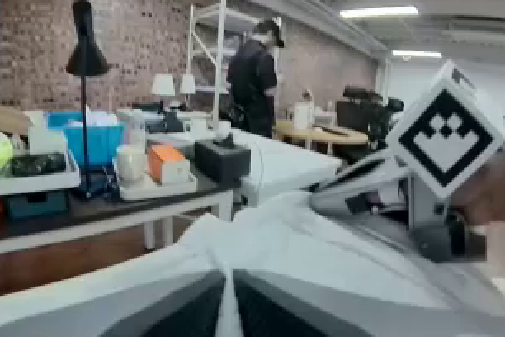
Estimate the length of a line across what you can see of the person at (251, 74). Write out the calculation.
Physical span ~ 36.6 cm
Edges: (227, 72), (277, 78)
Apparent span = sqrt((277 - 227)**2 + (78 - 72)**2) = 50 px
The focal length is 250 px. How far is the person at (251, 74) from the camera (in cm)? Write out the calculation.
Depth = focal length * physical span / apparent span = 250 * 36.6 / 50 = 183.0 cm
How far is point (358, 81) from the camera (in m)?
5.87
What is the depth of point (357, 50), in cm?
552.0
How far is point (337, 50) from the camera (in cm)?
498.9
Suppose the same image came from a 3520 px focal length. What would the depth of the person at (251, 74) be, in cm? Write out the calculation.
Depth = focal length * physical span / apparent span = 3520 * 36.6 / 50 = 2576.6 cm
